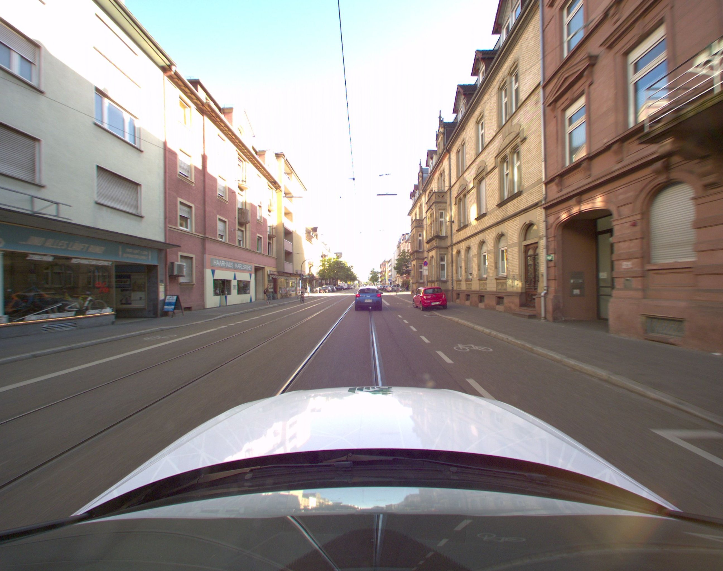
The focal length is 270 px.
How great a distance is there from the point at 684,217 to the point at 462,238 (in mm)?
13677

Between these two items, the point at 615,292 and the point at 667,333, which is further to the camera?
the point at 615,292

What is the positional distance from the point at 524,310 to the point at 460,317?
8.89ft

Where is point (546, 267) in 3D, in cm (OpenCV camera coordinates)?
(678, -61, 1021)

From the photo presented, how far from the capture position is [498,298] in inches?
563

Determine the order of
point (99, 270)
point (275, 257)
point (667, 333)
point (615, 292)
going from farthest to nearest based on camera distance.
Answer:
point (275, 257), point (99, 270), point (615, 292), point (667, 333)

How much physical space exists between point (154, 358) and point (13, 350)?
13.3 feet

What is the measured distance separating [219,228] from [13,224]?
12448 mm

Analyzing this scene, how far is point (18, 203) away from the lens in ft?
28.2

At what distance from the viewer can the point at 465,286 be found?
19106mm

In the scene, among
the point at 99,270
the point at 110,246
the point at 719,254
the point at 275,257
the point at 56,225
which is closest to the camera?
the point at 719,254

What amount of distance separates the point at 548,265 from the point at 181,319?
660 inches

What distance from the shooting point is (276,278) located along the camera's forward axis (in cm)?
3281

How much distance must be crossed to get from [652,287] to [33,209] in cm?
1832

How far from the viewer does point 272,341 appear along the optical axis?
7.65m

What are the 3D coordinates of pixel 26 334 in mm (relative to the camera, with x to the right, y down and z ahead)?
(-10991, 1614, 8733)

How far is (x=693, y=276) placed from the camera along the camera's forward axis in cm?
574

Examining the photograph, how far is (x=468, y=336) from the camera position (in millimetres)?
8275

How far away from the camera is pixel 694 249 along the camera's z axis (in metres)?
5.66

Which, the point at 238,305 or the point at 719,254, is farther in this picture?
the point at 238,305

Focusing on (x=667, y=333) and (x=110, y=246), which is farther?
(x=110, y=246)

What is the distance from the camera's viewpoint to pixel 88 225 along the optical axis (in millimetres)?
10747

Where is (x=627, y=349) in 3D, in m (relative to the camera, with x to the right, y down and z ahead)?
(5.58, 1.39, 5.79)
